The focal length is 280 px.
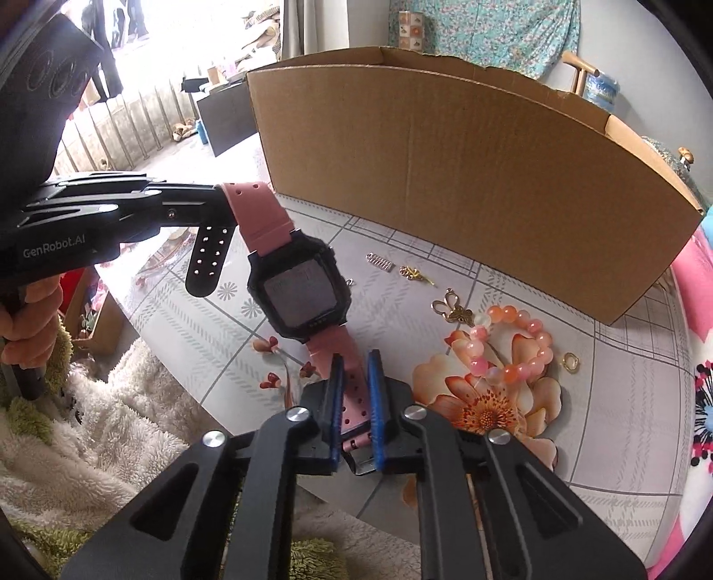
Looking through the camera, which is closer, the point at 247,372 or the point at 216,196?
the point at 216,196

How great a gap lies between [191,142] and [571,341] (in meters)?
2.321

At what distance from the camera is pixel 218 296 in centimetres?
18.6

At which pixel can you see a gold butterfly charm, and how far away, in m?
[455, 312], 0.169 m

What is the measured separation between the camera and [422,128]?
0.468 ft

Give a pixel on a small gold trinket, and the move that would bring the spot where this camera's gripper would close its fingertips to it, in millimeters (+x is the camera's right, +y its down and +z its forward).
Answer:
(412,273), offset (41, -51, 60)

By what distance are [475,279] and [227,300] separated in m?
0.180

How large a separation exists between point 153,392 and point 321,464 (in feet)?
0.712

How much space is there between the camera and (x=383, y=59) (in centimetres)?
25.0

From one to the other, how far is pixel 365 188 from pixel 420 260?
0.071 meters

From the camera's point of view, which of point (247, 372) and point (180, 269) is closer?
point (247, 372)

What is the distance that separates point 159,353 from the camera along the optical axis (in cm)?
16.0

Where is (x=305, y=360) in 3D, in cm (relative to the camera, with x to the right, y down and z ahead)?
(-2.8, 3.9, 15.7)

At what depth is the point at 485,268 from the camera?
0.190m

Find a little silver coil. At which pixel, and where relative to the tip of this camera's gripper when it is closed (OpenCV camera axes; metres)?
(380, 262), offset (0.018, -0.060, 0.067)

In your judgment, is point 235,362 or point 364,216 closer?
point 235,362

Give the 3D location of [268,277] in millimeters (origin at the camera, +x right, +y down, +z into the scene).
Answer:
(-40, -8, 125)

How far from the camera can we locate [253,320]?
175 mm

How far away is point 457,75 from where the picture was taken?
0.226 m

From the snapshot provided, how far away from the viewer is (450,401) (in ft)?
0.449
